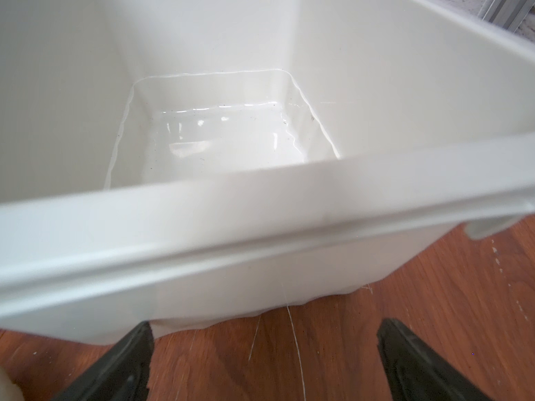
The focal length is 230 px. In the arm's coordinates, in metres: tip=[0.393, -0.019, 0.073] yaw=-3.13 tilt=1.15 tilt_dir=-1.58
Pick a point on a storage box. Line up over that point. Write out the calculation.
Storage box: pixel (222, 121)
Where the gripper would land: (268, 357)
Error right in the image: about -0.058 m
Error up in the image: about 0.226 m
Image right, in the arm's axes = (cos(yaw), sin(yaw)) = (cos(-3.13), sin(-3.13)) = (-1.000, -0.012)
Image up, in the arm's axes = (-sin(yaw), cos(yaw)) = (0.012, -1.000)
Move = error right * image right + error up * image up = -0.058 * (-1.000, -0.012) + 0.226 * (0.012, -1.000) = (0.061, -0.225) m
Target = tip + move = (0.393, -0.019) + (0.061, -0.225) = (0.454, -0.244) m
Distance to move = sqrt(0.061^2 + (-0.225)^2) = 0.233 m
Lined up to begin with (within 0.02 m)? 0.233 >= 0.02, so no
